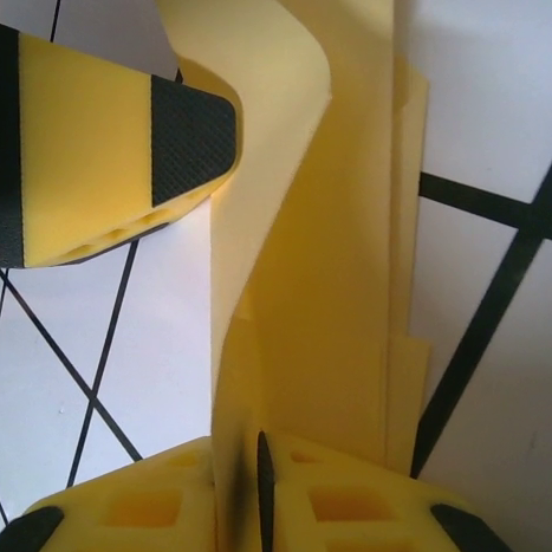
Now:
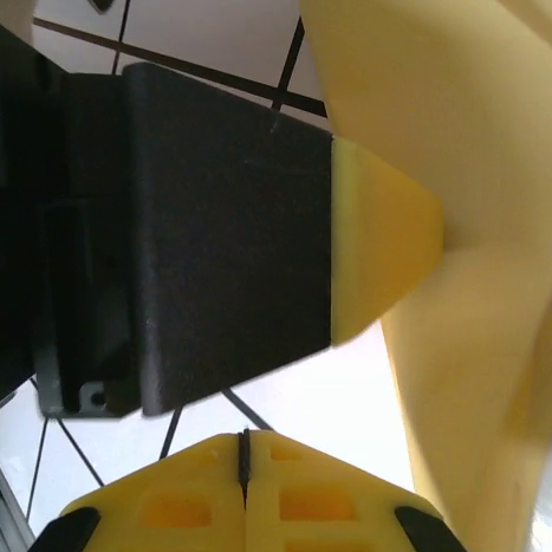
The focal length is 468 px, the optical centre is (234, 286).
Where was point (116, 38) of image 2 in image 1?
hidden
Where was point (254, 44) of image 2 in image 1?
[153, 54]
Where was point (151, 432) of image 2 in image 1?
[55, 478]
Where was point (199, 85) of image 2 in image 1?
moved
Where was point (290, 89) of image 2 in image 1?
hidden
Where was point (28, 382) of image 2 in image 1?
out of view
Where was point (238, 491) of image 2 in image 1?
on the gripper
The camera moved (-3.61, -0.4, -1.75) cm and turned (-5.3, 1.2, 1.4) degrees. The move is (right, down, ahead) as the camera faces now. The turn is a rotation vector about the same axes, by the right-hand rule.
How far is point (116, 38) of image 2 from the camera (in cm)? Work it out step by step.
In image 1: hidden, so can't triangulate
Estimated depth ≈ 20.6 cm
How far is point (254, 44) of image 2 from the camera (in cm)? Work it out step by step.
In image 1: (153, 54)
Lens distortion: small
Corrected for the turn = (153, 54) rotated by (5.3, -1.2, -1.4) degrees = (132, -1)
Disparity in x = 132 - 254 = -122 px
Pixels from centre = 132 - 234 = -102 px
Depth = (focal length × move right - pixels from centre × move ahead) / disparity = (468 × (-3.61) - (-102) × (-1.75)) / (-122) = (-1689.48 - 178.5) / (-122) = -1867.98 / (-122) = 15.3 cm
